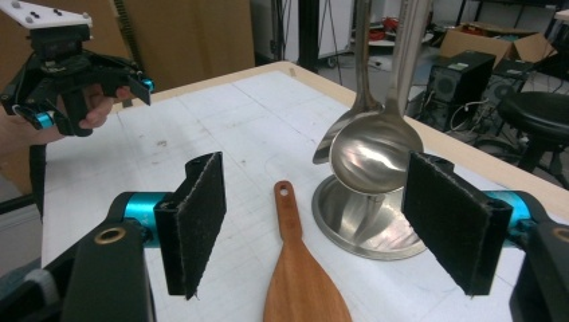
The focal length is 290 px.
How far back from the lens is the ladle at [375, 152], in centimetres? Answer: 24.0 centimetres
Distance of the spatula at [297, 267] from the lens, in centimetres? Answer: 27.9 centimetres
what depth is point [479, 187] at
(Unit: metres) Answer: 0.371 metres
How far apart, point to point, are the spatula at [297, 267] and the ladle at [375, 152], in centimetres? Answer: 13.2 centimetres
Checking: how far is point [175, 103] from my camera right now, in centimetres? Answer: 61.0 centimetres
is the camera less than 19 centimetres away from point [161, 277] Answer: nope
